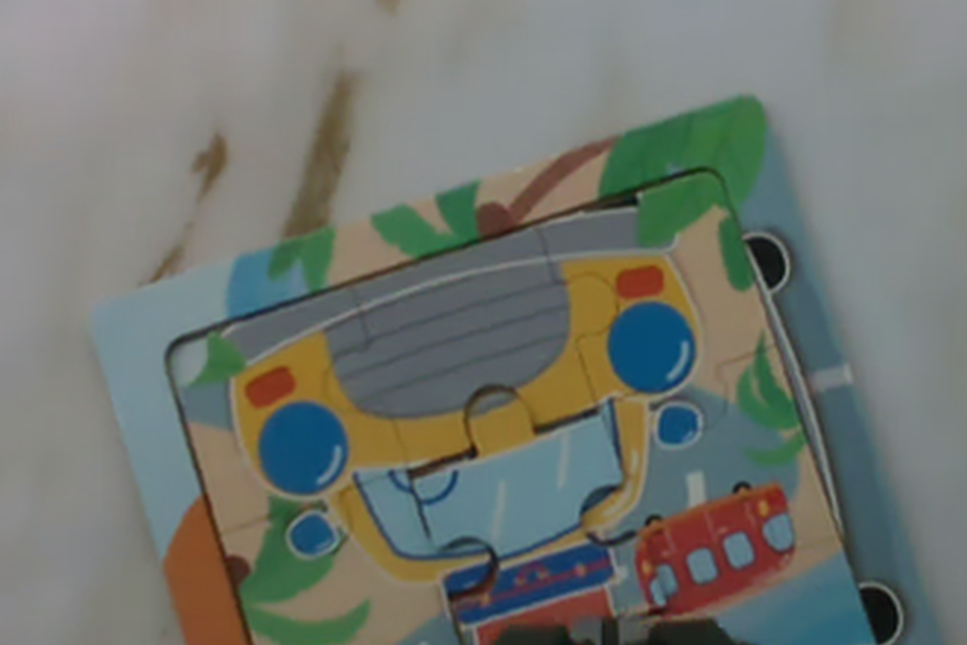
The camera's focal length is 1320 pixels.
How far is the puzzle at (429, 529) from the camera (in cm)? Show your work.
Actual size ≈ 14.5 cm
Edges: (179, 610), (852, 395)
Size in the image = √((852 − 179)² + (610 − 395)²) = 707 px
Distance = focal length × actual size / size in the image = 1320 × 14.5 / 707 = 27.1 cm
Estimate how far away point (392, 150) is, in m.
0.281
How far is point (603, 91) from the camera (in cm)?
28.2
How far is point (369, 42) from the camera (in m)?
0.282
